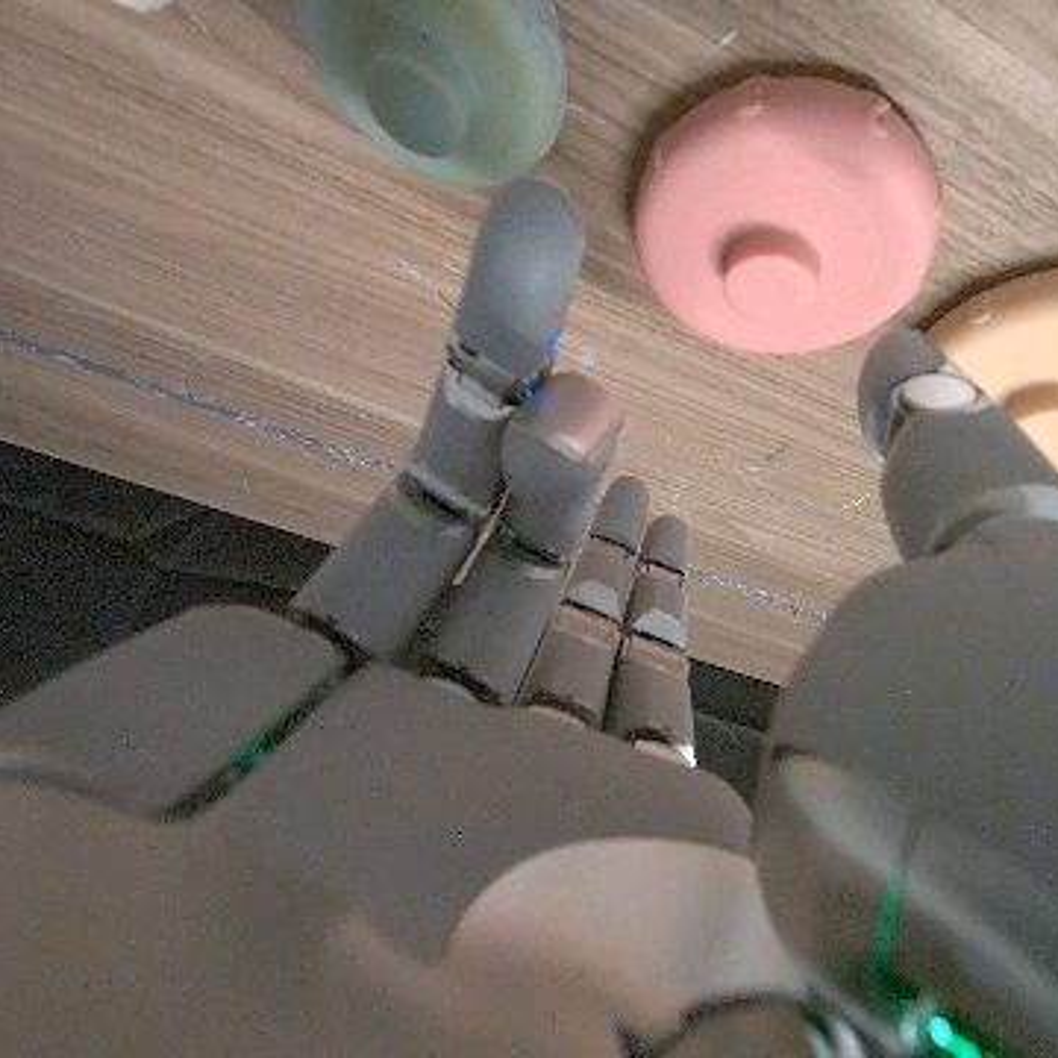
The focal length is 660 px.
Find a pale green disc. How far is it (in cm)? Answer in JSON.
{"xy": [436, 77], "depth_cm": 15.0}
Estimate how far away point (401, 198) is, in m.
0.220
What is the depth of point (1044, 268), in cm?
19.0
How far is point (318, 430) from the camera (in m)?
0.403
